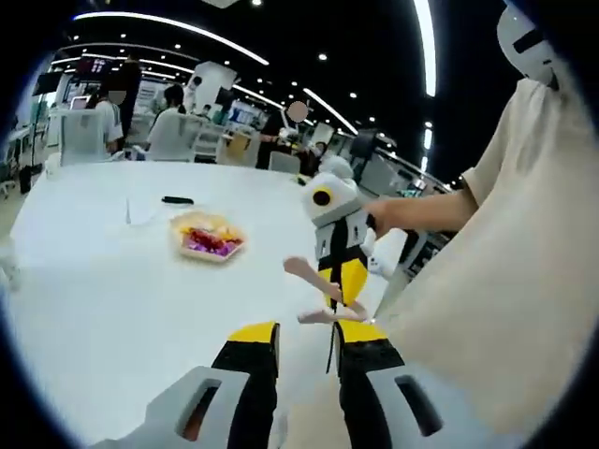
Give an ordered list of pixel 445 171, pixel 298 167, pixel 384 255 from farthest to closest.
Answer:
pixel 445 171 > pixel 298 167 > pixel 384 255

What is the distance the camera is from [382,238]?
119.7cm

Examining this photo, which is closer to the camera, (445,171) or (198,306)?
(198,306)

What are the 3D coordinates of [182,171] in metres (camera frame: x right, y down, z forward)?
(-0.609, -0.288, 0.838)

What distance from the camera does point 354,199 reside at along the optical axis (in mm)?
251

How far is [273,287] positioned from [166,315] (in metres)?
0.259

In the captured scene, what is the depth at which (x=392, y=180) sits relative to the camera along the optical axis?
5.209 m

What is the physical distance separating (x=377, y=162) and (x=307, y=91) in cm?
286.1

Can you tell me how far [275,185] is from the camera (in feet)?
4.081

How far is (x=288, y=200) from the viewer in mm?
1080

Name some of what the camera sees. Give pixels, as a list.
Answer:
- white table (103,299)

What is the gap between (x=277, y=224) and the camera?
0.760 m

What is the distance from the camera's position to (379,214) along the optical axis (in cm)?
30.2

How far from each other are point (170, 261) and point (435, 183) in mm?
6026

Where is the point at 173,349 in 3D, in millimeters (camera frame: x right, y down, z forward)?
(-204, 189, 218)

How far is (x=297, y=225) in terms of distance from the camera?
2.727 ft

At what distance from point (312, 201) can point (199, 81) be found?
4304mm

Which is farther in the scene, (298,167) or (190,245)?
(298,167)
